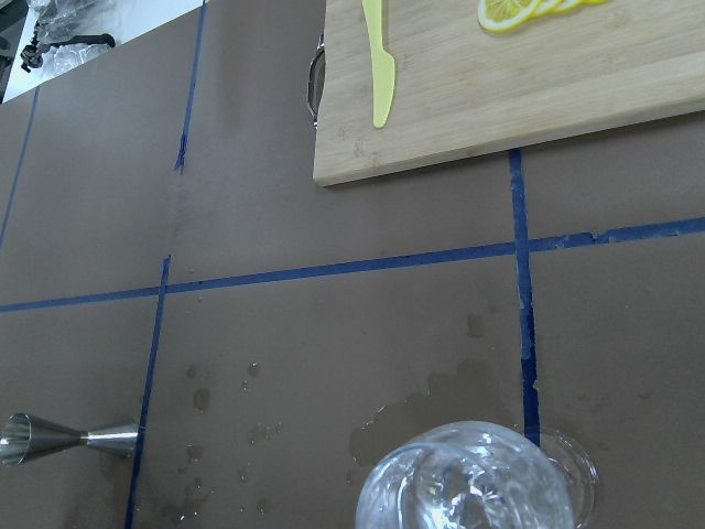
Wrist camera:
<question>From the camera, how far is point x=198, y=122? Tell me briefly.</question>
<answer>The z-distance from the camera to point x=198, y=122 is 631 mm.</answer>
<question>Checking: how far is point x=588, y=78 from my camera right now? Use a full sentence.</question>
<answer>Seen from the camera, point x=588, y=78 lies at a depth of 380 mm.</answer>
<question>Does point x=420, y=405 or point x=50, y=349 sit farther from the camera? Use a full sentence.</question>
<answer>Between point x=50, y=349 and point x=420, y=405, the one that lies farther from the camera is point x=50, y=349.</answer>
<question>Point x=120, y=474 is how far from the camera? Tell me briefly.</question>
<answer>From the lens, point x=120, y=474 is about 540 mm away.</answer>
<question>point x=409, y=117 or point x=570, y=442 nearer to camera
Use a full sentence.</question>
<answer>When point x=409, y=117 and point x=570, y=442 are compared by distance to the camera, the closer is point x=570, y=442.</answer>
<question>Point x=50, y=349 to point x=420, y=405, how far? Tell me briefly.</question>
<answer>Point x=50, y=349 and point x=420, y=405 are 524 mm apart.</answer>
